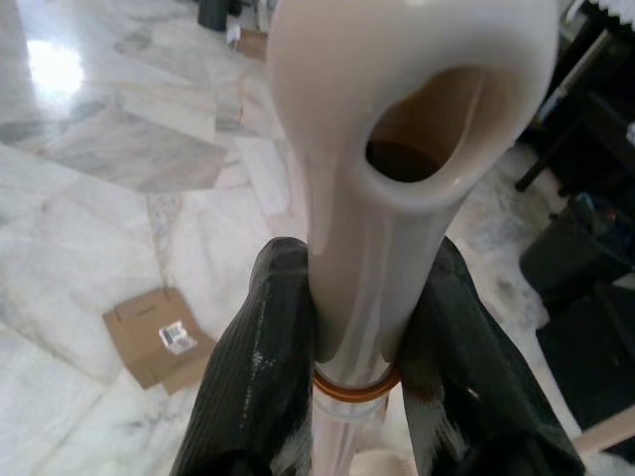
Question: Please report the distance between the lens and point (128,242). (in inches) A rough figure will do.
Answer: 39 inches.

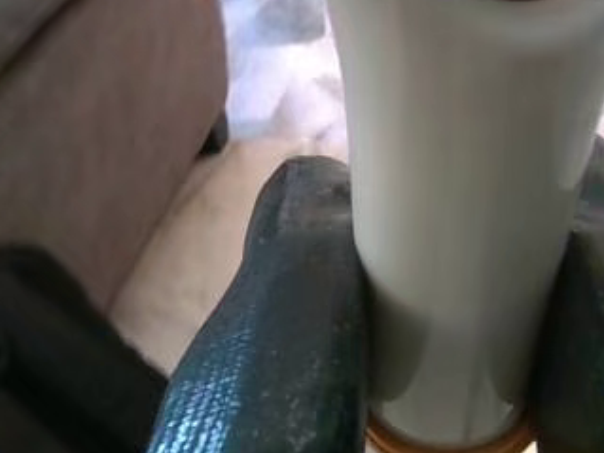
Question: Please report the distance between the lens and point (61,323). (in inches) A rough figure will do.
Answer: 34 inches.

